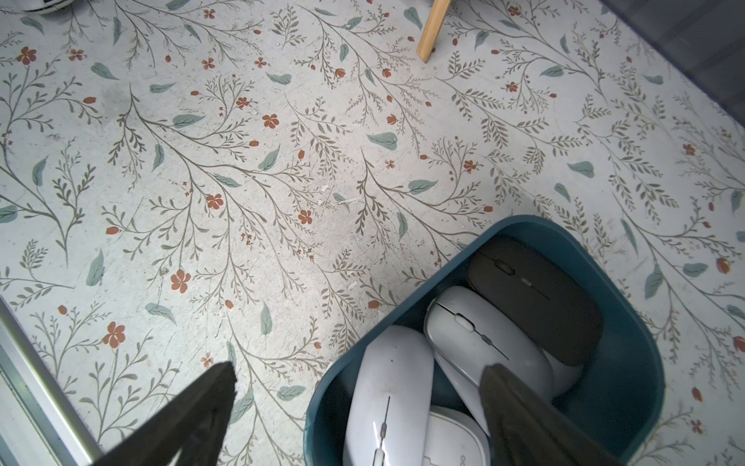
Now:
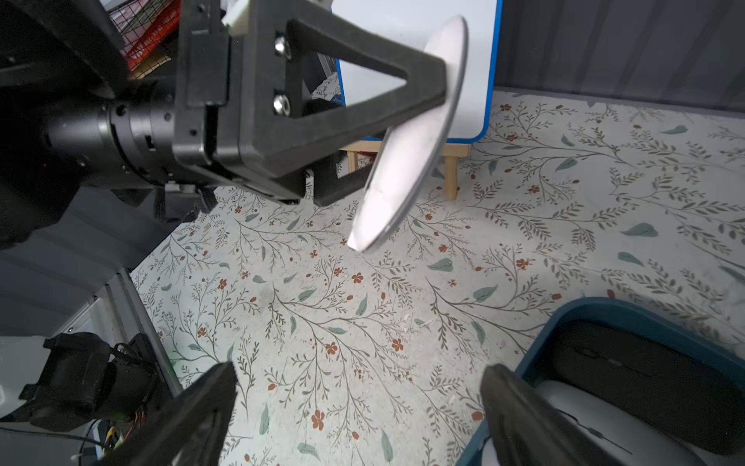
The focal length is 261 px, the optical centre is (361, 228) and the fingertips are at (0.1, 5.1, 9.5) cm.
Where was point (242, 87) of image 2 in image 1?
out of view
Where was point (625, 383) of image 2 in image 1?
[526, 302]
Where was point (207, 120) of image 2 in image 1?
out of view
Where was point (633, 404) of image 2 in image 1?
[524, 320]
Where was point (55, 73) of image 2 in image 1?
out of view
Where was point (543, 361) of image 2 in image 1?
[460, 268]
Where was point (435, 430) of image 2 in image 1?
[326, 311]
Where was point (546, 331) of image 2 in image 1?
[479, 242]
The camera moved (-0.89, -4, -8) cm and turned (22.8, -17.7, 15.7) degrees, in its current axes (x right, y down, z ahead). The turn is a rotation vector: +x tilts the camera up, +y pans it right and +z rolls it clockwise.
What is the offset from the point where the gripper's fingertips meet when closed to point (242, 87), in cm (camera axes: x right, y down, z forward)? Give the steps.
Same point in image 1: out of view, so can't triangulate
Estimated depth ~ 9.5 cm
Right of the camera ~ -4.3 cm
Down from the camera ~ -4.8 cm
Offset = (right, down, depth) - fingertips = (-4.3, -4.8, 9.5) - (0.1, 5.1, 9.5) = (-4.4, -9.9, 0.0) cm
Would closing now pinch that exact spot? no
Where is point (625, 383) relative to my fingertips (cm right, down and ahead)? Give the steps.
Same point in image 1: (526, 302)
Lens distortion: small
Without the rotation = (526, 302) rotated by (-22.8, 17.7, -15.7) degrees = (783, 394)
Disparity in x = 783 - 625 = 158 px
Pixels from centre = 783 - 361 = 422 px
Depth = (focal length * move right - pixels from centre * move ahead) / disparity = (261 * (-0.89) - 422 * (-8)) / 158 = (-232.29 - (-3376)) / 158 = 3143.71 / 158 = 19.9 cm
Right of the camera ~ 20.2 cm
Down from the camera ~ 11.0 cm
Offset = (right, down, depth) - fingertips = (20.2, 11.0, 19.9) - (0.1, 5.1, 9.5) = (20.1, 5.9, 10.4) cm
Would closing now pinch that exact spot? no
